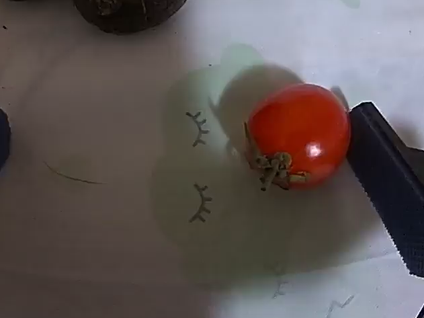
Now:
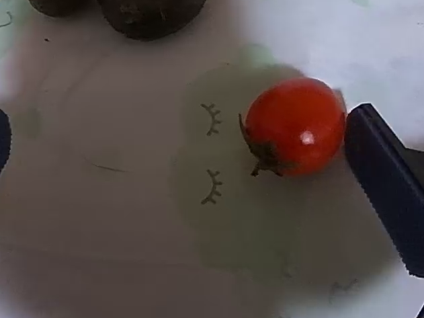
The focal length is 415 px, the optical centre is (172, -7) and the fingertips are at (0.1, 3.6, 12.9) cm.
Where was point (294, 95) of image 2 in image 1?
[299, 103]
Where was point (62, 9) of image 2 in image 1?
out of view
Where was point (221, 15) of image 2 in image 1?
[204, 10]
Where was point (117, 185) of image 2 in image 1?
[92, 200]
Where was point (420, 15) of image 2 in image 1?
[409, 21]
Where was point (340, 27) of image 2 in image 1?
[329, 29]
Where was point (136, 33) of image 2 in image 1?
[110, 25]
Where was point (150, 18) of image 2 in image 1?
[127, 9]
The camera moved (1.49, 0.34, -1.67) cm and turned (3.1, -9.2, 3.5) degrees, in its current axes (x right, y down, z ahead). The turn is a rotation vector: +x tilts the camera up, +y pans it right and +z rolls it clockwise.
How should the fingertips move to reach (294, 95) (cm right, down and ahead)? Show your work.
Same point in image 1: (299, 103)
Lens distortion: large, but it has little effect on this depth
With the camera's turn undone = (299, 103) rotated by (-3.1, 9.2, -3.5) degrees = (387, 125)
Shift in x = 387 - 294 = 93 px
Pixels from centre = 387 - 172 = 215 px
Depth = (focal length · move right - pixels from centre · move ahead) / shift = (415 · 1.49 - 215 · (-1.67)) / 93 = (618.35 - (-359.05)) / 93 = 977.4 / 93 = 10.5 cm
Right of the camera ≈ 3.2 cm
Down from the camera ≈ 2.7 cm
From the fingertips = (right, down, depth) - fingertips = (3.2, 2.7, 10.5) - (0.1, 3.6, 12.9) = (3.1, -0.9, -2.4) cm
If I closed now, would that point be between the fingertips? maybe
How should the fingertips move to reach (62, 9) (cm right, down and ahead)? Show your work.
Same point in image 1: out of view, so can't triangulate
Depth by eye ≈ 15.3 cm
Right of the camera = (x - centre x) · depth / focal length = (62 - 172) · 15.3 / 415 = -4.1 cm
Down from the camera = (y - centre y) · depth / focal length = (9 - (-7)) · 15.3 / 415 = 0.6 cm
From the fingertips = (right, down, depth) - fingertips = (-4.1, 0.6, 15.3) - (0.1, 3.6, 12.9) = (-4.2, -3.0, 2.4) cm
If I closed now, would that point be between the fingertips? no
